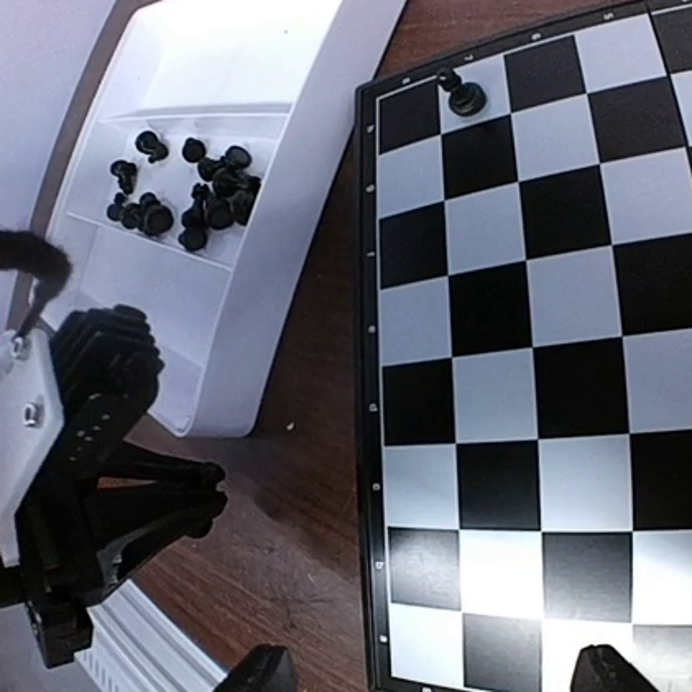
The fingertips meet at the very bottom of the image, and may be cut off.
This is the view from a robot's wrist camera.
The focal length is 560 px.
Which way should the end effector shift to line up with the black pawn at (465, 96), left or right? Right
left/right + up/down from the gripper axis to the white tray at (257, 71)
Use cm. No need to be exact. Left by 11 centimeters and up by 14 centimeters
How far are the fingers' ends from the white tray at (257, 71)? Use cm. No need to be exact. ~35 centimeters
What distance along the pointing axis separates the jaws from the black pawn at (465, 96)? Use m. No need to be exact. ~0.17 meters
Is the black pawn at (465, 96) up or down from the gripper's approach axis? Up
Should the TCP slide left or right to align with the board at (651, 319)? Right
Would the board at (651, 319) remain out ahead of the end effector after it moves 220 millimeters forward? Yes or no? No
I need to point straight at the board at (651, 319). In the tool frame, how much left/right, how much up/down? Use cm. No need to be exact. Right by 7 centimeters and up by 4 centimeters
